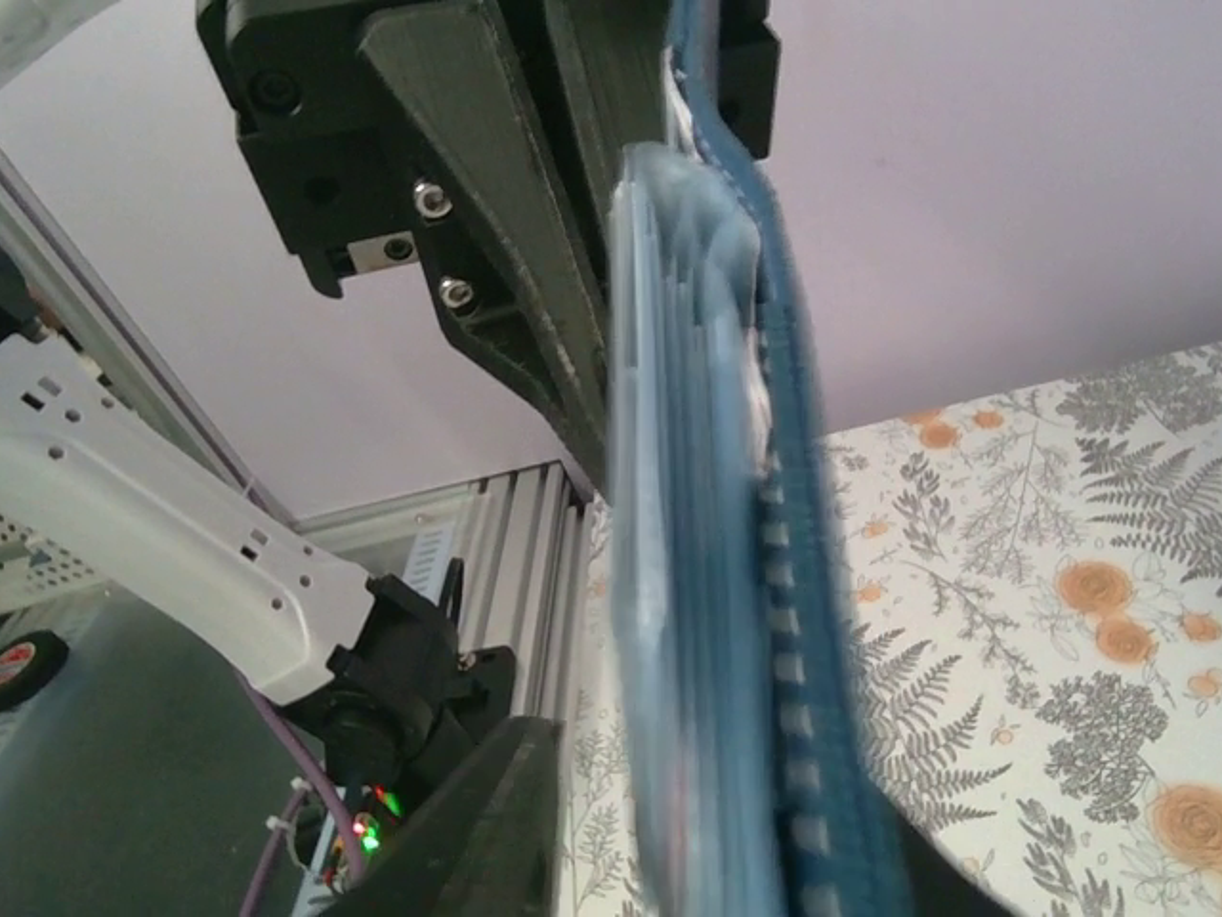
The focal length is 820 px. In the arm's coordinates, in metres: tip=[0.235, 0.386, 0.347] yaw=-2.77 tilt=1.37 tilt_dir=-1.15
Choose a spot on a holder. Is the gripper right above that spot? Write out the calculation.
Holder: pixel (799, 575)
Spot straight below the gripper: below the image
Offset right in the image: about 0.020 m
Offset up in the image: about -0.007 m, ignoring height (the point only appears above the landing spot because of the viewpoint)
Image right, in the arm's axes = (cos(yaw), sin(yaw)) = (cos(-2.77), sin(-2.77)) = (-0.932, -0.363)
Image up, in the arm's axes = (-sin(yaw), cos(yaw)) = (0.363, -0.932)
Move = offset right * image right + offset up * image up = 0.020 * (-0.932, -0.363) + (-0.007) * (0.363, -0.932) = (-0.021, -0.001) m
Goal = tip + move = (0.235, 0.386) + (-0.021, -0.001) = (0.214, 0.385) m
Distance to move = sqrt((-0.021)^2 + (-0.001)^2) = 0.021 m
Lined up (within 0.02 m)? 0.021 >= 0.02, so no
